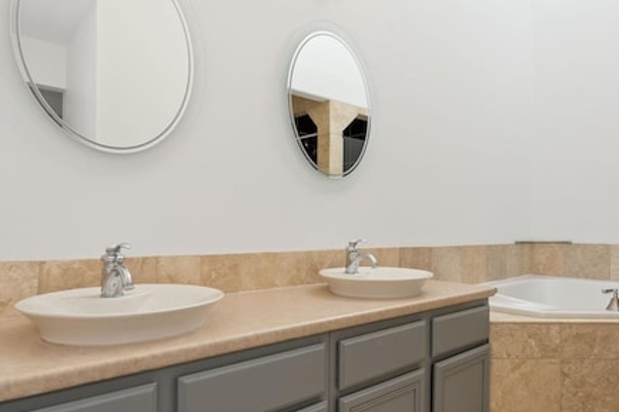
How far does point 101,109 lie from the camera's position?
4.87 ft

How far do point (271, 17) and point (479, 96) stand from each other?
5.45ft

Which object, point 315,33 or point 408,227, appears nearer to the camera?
point 315,33

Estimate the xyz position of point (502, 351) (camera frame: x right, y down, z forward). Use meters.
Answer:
(0.88, 0.66, 2.02)

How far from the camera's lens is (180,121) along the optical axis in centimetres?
165

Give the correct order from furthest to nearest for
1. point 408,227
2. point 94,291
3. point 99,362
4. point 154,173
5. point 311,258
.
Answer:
1. point 408,227
2. point 311,258
3. point 154,173
4. point 94,291
5. point 99,362

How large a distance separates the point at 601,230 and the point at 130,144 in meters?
3.00

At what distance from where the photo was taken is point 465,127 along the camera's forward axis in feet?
9.43

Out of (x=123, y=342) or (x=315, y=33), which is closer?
(x=123, y=342)

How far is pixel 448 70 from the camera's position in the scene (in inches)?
110

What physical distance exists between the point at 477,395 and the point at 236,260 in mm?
1164

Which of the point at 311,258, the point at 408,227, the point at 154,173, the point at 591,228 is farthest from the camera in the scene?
the point at 591,228

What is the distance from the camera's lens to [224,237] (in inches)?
68.5

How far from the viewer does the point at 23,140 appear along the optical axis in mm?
1346

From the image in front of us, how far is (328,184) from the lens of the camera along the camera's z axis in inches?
83.1

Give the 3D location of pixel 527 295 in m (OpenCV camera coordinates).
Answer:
(1.45, 0.60, 2.94)

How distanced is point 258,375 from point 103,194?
75 centimetres

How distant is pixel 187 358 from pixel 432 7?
244 cm

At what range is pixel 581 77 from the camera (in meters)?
3.17

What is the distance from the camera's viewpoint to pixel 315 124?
207cm

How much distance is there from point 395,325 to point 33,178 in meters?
1.18

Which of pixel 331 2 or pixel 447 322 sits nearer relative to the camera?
pixel 447 322

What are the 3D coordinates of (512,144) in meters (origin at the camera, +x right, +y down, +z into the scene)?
(1.46, -0.44, 3.22)
